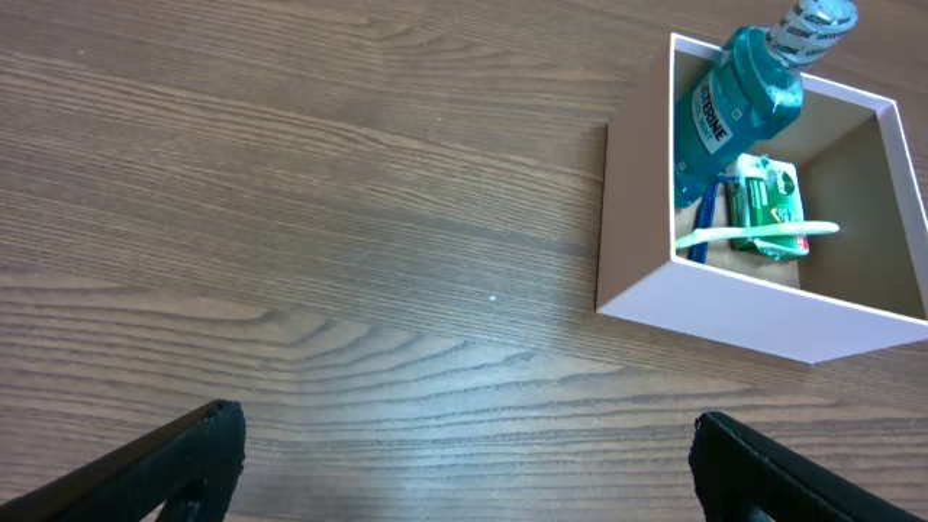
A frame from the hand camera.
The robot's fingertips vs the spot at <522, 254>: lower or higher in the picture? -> lower
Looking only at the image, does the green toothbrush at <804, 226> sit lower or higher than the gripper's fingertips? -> higher
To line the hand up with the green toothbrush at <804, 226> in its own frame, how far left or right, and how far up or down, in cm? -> right by 26.9 cm and down by 6.5 cm
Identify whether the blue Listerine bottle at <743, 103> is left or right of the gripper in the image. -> right
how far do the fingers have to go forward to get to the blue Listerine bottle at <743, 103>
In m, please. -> 0.243 m
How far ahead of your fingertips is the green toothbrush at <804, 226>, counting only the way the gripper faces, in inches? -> 10.8 in
